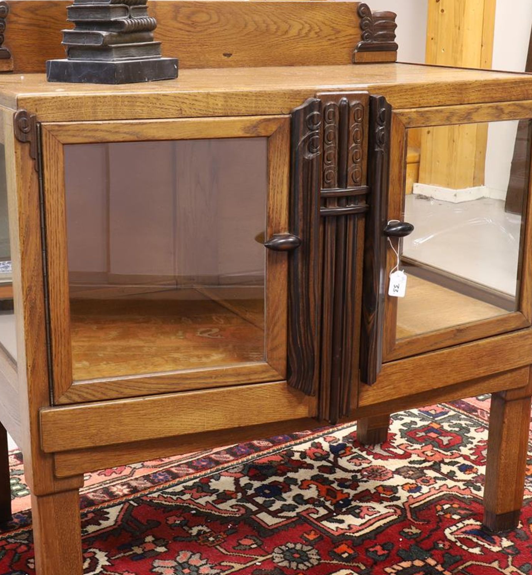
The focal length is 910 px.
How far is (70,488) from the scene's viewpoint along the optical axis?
1.39 metres

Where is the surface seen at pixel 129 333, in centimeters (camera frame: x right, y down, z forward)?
(-23, 8, 150)

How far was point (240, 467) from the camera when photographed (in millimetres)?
2120

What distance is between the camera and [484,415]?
2448 millimetres

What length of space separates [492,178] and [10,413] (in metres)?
0.87

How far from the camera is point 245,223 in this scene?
1.41 metres

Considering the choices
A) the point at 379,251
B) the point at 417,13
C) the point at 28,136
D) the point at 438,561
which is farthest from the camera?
the point at 417,13

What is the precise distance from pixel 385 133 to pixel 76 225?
495 millimetres

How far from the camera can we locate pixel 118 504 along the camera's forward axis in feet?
6.35

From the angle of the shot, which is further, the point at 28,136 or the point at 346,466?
the point at 346,466

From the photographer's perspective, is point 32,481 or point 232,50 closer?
point 32,481

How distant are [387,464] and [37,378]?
108 cm

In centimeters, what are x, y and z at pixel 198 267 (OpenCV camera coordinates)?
(-11, -3, 146)

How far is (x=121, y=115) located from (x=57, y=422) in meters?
0.45

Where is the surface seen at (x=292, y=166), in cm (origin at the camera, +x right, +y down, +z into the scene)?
(4, -18, 137)

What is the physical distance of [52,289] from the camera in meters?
1.28

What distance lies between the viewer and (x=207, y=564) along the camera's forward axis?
5.59 ft

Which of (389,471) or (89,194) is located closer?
(89,194)

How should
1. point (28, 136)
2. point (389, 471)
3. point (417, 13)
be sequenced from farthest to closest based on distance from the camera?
1. point (417, 13)
2. point (389, 471)
3. point (28, 136)

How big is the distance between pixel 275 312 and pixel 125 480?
82 cm

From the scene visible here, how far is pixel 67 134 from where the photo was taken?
124 centimetres

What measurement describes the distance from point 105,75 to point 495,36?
4.05 meters

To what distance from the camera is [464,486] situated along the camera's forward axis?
2.04 metres
